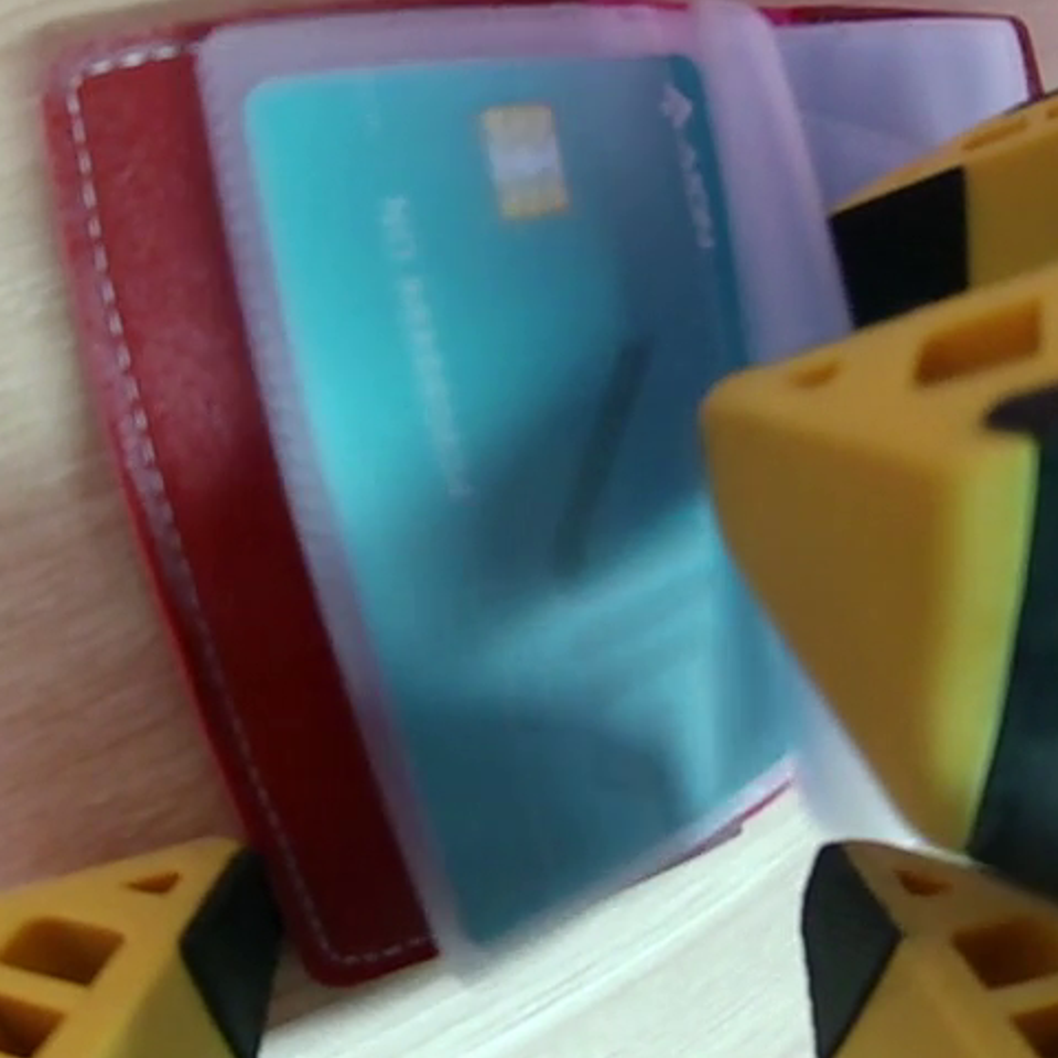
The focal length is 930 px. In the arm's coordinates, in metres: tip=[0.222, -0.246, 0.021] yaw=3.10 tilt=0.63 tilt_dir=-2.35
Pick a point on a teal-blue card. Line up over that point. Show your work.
Teal-blue card: at (516, 472)
Where the gripper would land: (513, 859)
Offset right in the image ~ -0.001 m
Offset up in the image ~ 0.044 m
Image right, in the arm's axes = (cos(yaw), sin(yaw)) = (cos(3.10), sin(3.10)) = (-0.999, 0.042)
Image up, in the arm's axes = (-sin(yaw), cos(yaw)) = (-0.042, -0.999)
Move = offset right * image right + offset up * image up = -0.001 * (-0.999, 0.042) + 0.044 * (-0.042, -0.999) = (-0.001, -0.044) m
Goal = tip + move = (0.222, -0.246) + (-0.001, -0.044) = (0.221, -0.290) m
Distance to move = sqrt((-0.001)**2 + (-0.044)**2) = 0.044 m
Lined up before moving (within 0.02 m)? 0.044 >= 0.02, so no
